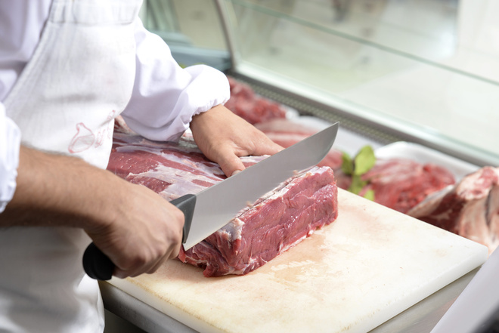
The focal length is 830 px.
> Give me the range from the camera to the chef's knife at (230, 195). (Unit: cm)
Around 99.9 centimetres.
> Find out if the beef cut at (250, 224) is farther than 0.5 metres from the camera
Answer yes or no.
Yes.
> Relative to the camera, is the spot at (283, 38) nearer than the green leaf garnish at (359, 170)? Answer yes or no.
No.
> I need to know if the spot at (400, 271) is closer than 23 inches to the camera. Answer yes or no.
No.
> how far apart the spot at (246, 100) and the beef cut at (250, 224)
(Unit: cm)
Around 71.9 centimetres.
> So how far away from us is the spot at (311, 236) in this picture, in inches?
Around 44.0 inches.
